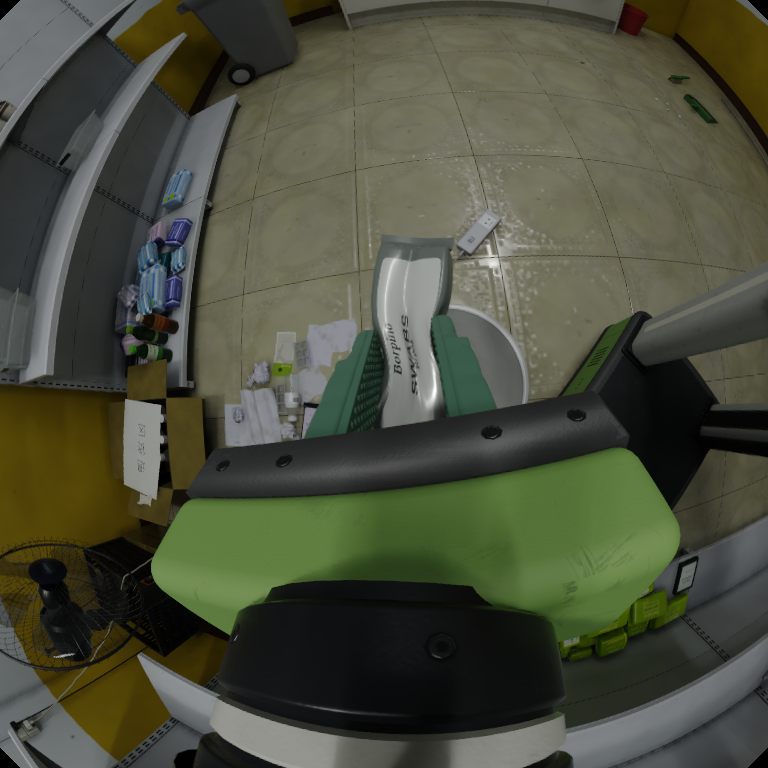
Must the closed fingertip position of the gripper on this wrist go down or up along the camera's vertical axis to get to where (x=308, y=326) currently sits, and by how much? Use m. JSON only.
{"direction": "up", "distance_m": 0.184}

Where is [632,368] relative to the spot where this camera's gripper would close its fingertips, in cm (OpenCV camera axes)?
(63.3, -1.6, 47.0)

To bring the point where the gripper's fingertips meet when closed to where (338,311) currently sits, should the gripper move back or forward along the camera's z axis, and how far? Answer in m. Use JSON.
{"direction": "forward", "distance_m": 0.919}

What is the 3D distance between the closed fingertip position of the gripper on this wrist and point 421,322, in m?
0.014

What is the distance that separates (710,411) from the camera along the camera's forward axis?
56.3 centimetres

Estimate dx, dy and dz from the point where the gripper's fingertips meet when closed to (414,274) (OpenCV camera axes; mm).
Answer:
(6, -45, 9)

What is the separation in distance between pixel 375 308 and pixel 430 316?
0.110 ft

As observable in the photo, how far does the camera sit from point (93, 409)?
0.978 m

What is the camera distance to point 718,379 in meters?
0.787

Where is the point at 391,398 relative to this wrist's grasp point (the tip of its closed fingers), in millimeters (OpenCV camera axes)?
(-9, 32, -9)

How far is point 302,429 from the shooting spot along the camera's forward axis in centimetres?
108.7

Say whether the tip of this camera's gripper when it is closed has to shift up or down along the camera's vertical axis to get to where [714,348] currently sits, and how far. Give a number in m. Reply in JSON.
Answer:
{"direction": "up", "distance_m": 0.042}

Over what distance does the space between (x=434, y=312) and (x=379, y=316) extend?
0.032 meters

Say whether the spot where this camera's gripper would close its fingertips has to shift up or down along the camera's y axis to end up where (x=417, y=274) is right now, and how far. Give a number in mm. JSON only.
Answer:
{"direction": "up", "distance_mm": 44}

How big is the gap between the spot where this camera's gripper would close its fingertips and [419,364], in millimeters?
15

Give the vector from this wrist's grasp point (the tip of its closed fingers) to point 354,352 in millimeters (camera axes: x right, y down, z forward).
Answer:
(-28, 9, -29)

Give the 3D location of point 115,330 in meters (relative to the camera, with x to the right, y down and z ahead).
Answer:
(-1.187, -0.237, 1.046)

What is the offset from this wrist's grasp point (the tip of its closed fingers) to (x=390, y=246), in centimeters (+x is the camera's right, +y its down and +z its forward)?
(-0.9, -6.8, 1.7)

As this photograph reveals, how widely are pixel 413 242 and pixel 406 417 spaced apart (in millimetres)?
121

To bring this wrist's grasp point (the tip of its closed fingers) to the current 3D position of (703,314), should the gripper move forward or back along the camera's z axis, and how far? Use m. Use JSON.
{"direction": "forward", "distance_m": 0.181}
